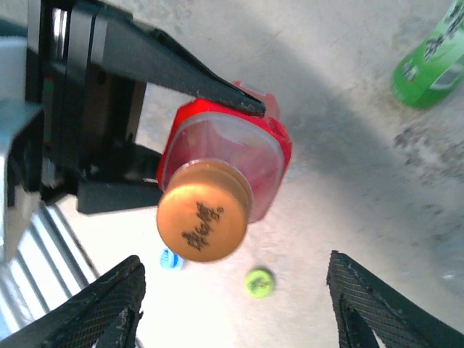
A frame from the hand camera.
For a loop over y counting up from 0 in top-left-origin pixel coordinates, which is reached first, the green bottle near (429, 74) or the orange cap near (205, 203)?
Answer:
the green bottle
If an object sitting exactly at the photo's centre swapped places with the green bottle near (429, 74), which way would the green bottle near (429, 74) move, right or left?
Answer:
left
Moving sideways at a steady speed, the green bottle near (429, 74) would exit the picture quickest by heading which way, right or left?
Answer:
right
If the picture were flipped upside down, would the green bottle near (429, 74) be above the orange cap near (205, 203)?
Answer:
no
